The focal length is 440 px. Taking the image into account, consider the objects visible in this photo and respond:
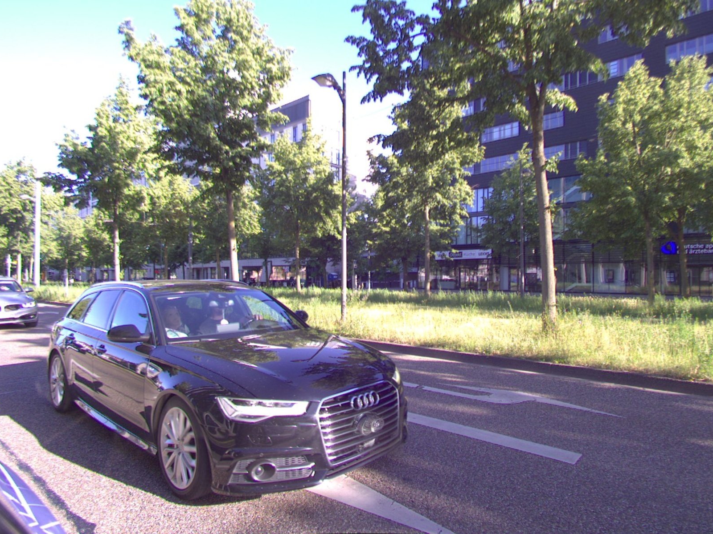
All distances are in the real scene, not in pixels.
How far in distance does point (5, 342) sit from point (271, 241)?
3472 cm

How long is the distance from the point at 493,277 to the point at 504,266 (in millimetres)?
5312

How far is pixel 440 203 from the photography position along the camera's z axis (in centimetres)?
2284

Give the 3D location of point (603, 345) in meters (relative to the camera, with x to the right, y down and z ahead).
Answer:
(3.84, 1.18, 6.83)

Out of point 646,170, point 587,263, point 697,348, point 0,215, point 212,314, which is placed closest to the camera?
point 212,314

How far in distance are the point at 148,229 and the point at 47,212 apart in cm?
926

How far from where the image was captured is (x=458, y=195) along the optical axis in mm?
24651

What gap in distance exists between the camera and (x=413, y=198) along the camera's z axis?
23.4m

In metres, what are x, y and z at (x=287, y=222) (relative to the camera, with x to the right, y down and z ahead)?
(-4.48, -2.83, 28.93)

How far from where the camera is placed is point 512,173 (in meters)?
31.9

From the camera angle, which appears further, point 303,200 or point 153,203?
point 153,203

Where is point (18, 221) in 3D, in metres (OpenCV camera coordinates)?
(-25.35, -3.33, 33.96)

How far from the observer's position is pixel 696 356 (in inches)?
241

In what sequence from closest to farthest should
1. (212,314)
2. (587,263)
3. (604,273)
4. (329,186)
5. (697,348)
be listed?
(212,314)
(697,348)
(329,186)
(604,273)
(587,263)

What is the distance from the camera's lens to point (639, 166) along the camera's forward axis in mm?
16993

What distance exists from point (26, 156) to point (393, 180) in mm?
31237

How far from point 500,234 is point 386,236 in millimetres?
8579

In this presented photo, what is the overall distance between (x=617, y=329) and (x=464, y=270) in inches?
1665

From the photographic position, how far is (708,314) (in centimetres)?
1325

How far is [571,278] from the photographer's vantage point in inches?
1744

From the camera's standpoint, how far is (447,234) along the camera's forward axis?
36.6 meters

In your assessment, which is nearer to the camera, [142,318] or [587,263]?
[142,318]
